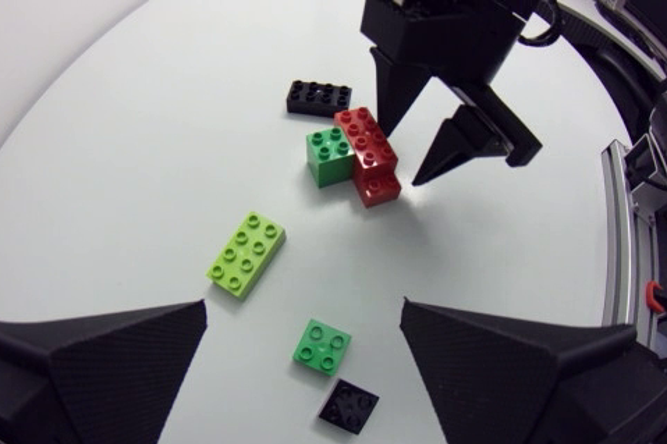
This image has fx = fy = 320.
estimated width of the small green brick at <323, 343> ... 3 cm.
